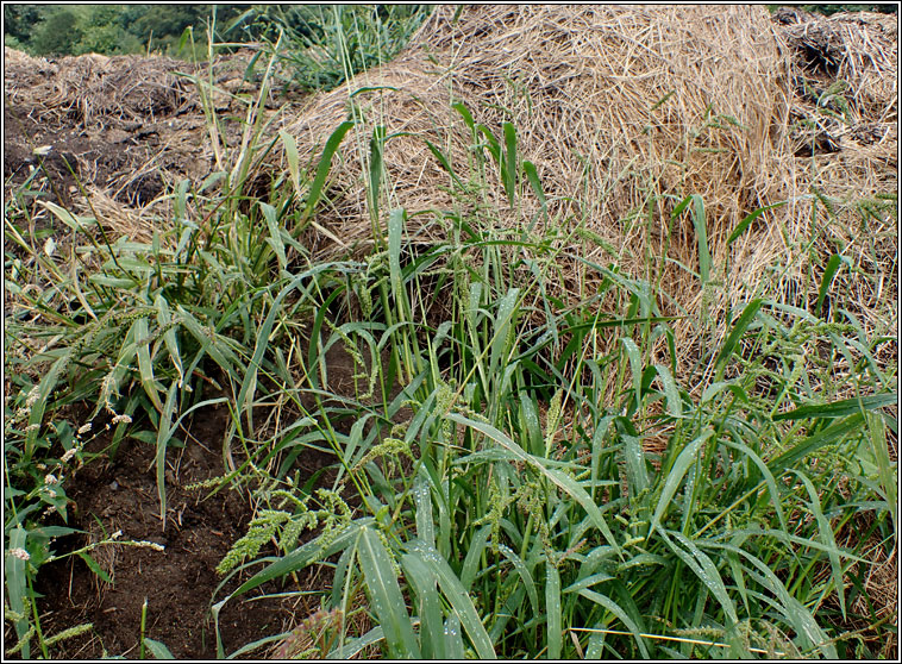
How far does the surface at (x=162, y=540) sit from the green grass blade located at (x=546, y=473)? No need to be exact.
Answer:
67 cm
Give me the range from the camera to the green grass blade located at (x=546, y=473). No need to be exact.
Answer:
105 cm
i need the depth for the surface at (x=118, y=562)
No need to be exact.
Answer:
137 cm
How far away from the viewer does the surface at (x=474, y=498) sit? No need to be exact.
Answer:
124 cm
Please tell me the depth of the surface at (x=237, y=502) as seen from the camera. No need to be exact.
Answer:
143 cm
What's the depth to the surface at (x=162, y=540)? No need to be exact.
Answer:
140 cm
